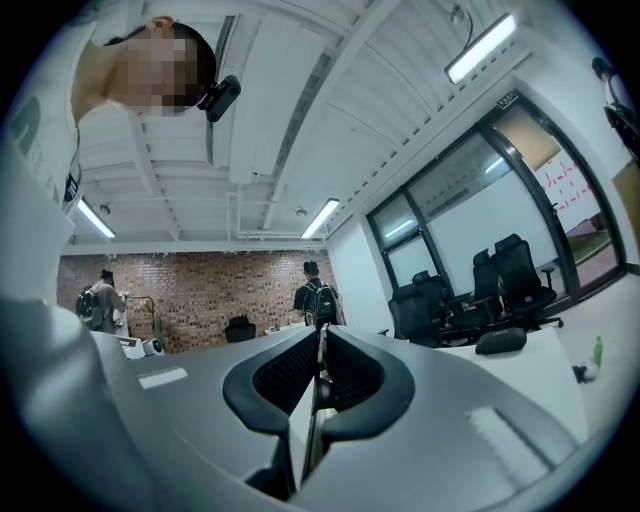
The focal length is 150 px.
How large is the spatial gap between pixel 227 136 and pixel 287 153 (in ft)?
2.277

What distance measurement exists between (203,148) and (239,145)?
0.614m

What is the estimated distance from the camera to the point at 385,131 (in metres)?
1.598

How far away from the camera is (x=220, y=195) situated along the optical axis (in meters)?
1.974

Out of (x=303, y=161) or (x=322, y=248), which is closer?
(x=303, y=161)

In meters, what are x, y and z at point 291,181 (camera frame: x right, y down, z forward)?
(-0.449, -1.102, 2.150)

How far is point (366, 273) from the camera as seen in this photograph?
283.6 cm

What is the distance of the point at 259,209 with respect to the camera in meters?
2.519

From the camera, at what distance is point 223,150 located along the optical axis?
44.72 inches

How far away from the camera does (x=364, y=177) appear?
94.39 inches

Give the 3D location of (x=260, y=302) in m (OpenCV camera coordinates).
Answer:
(-1.163, 0.938, 2.716)

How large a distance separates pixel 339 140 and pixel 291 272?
2604mm

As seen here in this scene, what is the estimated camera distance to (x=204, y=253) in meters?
2.561

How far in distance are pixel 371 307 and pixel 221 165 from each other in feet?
10.275

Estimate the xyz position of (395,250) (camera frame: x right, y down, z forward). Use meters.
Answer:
(1.357, -0.060, 2.591)

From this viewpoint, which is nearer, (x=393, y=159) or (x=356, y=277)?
(x=393, y=159)

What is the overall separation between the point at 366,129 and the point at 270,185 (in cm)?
154.2

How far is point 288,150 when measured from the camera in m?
1.507

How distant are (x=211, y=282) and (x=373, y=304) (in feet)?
10.059

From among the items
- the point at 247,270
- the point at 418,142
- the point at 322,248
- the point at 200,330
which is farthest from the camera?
the point at 322,248

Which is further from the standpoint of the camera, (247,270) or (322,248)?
(322,248)

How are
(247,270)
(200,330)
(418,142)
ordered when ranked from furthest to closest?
(247,270)
(200,330)
(418,142)

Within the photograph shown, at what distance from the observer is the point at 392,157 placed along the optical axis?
6.717 feet
